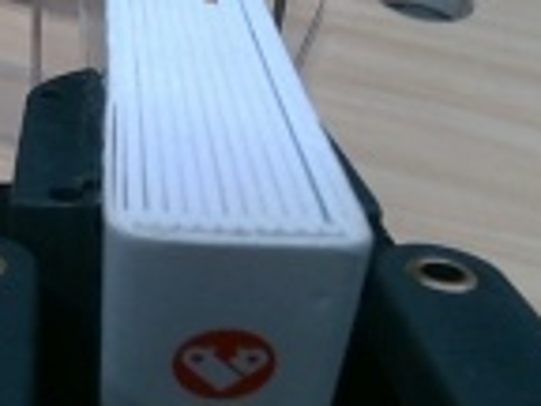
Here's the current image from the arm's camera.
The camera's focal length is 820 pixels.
### How far would I have to move to get from the spot at column 159, row 28 to the book at column 200, row 84 in a straight line, in mm?
12

### How far from the spot at column 208, row 163 is the spot at column 520, row 246, in mm?
258

### Which is closer to where the photo was taken from, the book at column 200, row 84 or the spot at column 418, row 24?
book at column 200, row 84

### Which would the camera see as farther away: the spot at column 208, row 163 or the spot at column 520, row 140?
spot at column 520, row 140

### Distance from camera to the spot at column 520, row 246 minus distance to the spot at column 159, row 28: what is it, in mm?
224

### Estimate the distance between the camera and the spot at column 140, row 189. Report lengths in mm.
64

### Can you tell how far the spot at column 272, row 88 is from the camera, in mm?
79

### How far from the spot at column 140, row 189 is the spot at column 520, row 140, in mm?
313

